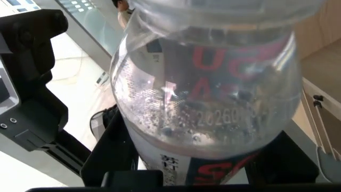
Operator: distance camera pixel [22, 67]
Robot: The depth is 18.5 cm.
Operator: From this vantage point, how far off is pixel [36, 130]?
Robot: It's 23.7 cm away.
Operator: Estimate depth: pixel [46, 106].
Robot: Approximately 23.6 cm.
Operator: If I'm looking through this camera, how far away is pixel [15, 83]?
Robot: Estimated at 18.7 cm.
